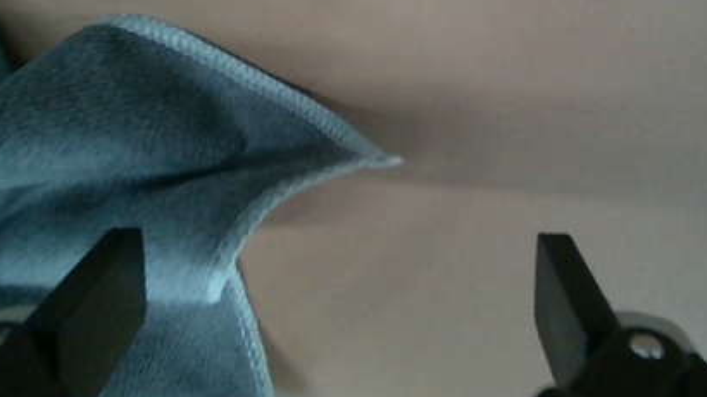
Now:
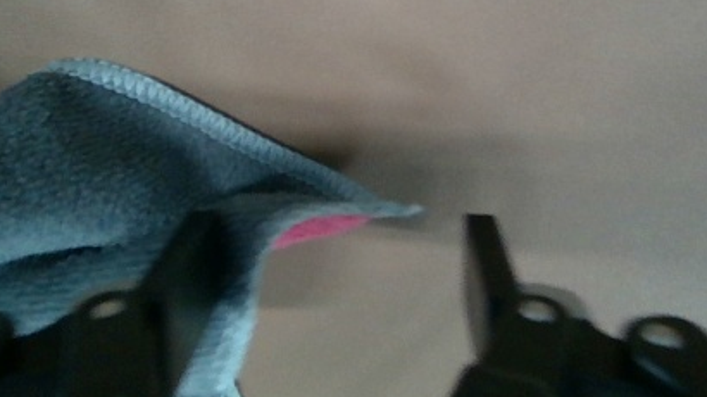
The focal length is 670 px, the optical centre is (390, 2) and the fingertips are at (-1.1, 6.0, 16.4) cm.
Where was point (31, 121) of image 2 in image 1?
[90, 61]
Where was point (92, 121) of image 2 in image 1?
[137, 64]
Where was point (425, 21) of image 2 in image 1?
out of view
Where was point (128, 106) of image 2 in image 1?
[165, 53]
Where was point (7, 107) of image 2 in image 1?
[70, 50]
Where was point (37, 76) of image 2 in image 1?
[92, 27]
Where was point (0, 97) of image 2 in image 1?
[64, 42]
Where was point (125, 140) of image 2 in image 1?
[163, 81]
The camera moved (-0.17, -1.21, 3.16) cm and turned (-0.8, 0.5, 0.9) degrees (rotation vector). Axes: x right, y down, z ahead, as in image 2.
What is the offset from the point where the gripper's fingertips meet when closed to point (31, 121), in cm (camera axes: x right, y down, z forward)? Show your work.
In image 1: (90, 61)
Lens distortion: small
Corrected for the turn = (90, 61) rotated by (0.8, -0.5, -0.9) degrees = (84, 57)
Shift in y = 57 - 121 = -64 px
Pixels from centre = 57 - 2 = 55 px
Depth = (focal length * move down - pixels from centre * move ahead) / shift = (670 * (-1.21) - 55 * 3.16) / (-64) = (-810.7 - 173.8) / (-64) = -984.5 / (-64) = 15.4 cm
Right of the camera = (x - centre x) * depth / focal length = (31 - 390) * 15.4 / 670 = -8.3 cm
Down from the camera = (y - centre y) * depth / focal length = (121 - 2) * 15.4 / 670 = 2.7 cm
From the fingertips = (right, down, depth) - fingertips = (-8.3, 2.7, 15.4) - (-1.1, 6.0, 16.4) = (-7.2, -3.3, -1.0) cm
Would the fingertips close on that exact spot? no
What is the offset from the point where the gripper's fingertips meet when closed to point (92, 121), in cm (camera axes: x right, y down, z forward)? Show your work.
In image 1: (137, 64)
Lens distortion: small
Corrected for the turn = (137, 64) rotated by (0.8, -0.5, -0.9) degrees = (132, 59)
Shift in y = 59 - 121 = -62 px
Pixels from centre = 59 - 2 = 57 px
Depth = (focal length * move down - pixels from centre * move ahead) / shift = (670 * (-1.21) - 57 * 3.16) / (-62) = (-810.7 - 180.12) / (-62) = -990.82 / (-62) = 16.0 cm
Right of the camera = (x - centre x) * depth / focal length = (92 - 390) * 16.0 / 670 = -7.1 cm
Down from the camera = (y - centre y) * depth / focal length = (121 - 2) * 16.0 / 670 = 2.8 cm
From the fingertips = (right, down, depth) - fingertips = (-7.1, 2.8, 16.0) - (-1.1, 6.0, 16.4) = (-6.0, -3.2, -0.4) cm
Would the fingertips close on that exact spot? no
